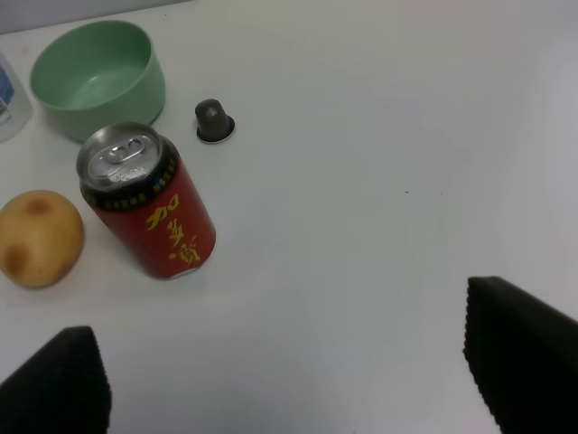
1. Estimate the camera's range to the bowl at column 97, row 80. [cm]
roughly 56.1 cm
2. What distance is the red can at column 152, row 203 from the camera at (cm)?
roughly 34.5 cm
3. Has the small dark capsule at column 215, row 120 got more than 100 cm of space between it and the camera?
no
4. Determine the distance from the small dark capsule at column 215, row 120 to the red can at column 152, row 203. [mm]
roughly 164 mm
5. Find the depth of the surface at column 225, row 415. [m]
roughly 0.350 m
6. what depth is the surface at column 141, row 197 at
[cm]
roughly 33.9 cm
